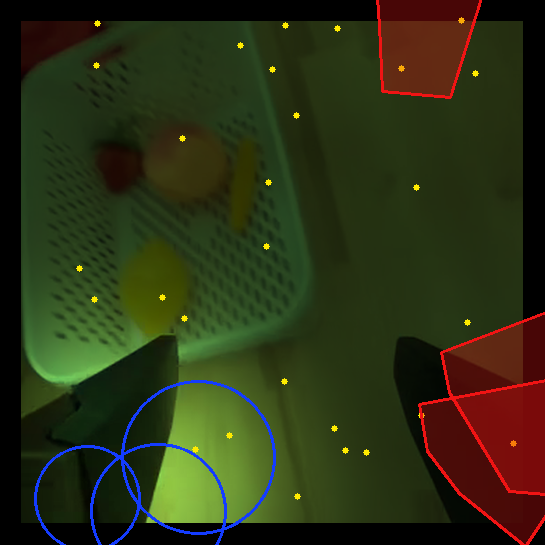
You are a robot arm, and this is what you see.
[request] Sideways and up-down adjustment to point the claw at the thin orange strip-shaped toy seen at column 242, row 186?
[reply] 1.4 cm left, then 1.0 cm up
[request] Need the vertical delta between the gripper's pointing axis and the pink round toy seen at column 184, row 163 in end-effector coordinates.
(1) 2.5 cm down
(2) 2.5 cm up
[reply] (2)
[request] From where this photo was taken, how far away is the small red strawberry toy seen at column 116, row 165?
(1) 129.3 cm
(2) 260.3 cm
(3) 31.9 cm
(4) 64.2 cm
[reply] (3)
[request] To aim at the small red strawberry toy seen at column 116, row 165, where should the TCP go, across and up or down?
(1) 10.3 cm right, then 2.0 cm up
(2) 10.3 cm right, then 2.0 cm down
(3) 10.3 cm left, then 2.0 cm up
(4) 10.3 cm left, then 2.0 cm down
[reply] (3)
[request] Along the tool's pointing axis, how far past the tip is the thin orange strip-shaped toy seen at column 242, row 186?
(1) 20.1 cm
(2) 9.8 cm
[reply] (1)
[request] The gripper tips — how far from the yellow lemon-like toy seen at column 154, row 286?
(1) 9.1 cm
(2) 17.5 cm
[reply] (2)
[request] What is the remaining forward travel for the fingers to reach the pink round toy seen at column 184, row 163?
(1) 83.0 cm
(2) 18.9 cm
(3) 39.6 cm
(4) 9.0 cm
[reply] (2)
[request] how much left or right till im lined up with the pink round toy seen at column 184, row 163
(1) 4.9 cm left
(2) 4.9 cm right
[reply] (1)
